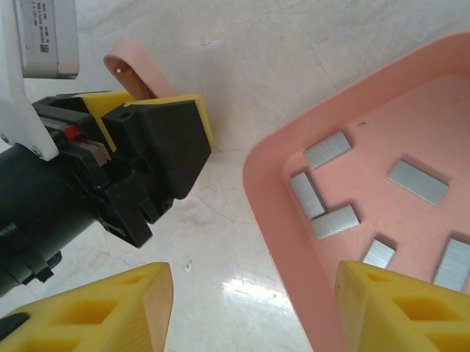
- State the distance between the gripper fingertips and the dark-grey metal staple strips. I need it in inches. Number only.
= 4.1
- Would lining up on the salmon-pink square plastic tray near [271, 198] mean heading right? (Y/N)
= Y
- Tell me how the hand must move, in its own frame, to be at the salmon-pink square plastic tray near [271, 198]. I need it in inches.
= 0.5 to the right, 1.2 down, 3.4 forward
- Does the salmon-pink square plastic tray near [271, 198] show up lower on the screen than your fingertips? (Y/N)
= N
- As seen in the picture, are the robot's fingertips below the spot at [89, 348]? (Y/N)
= N
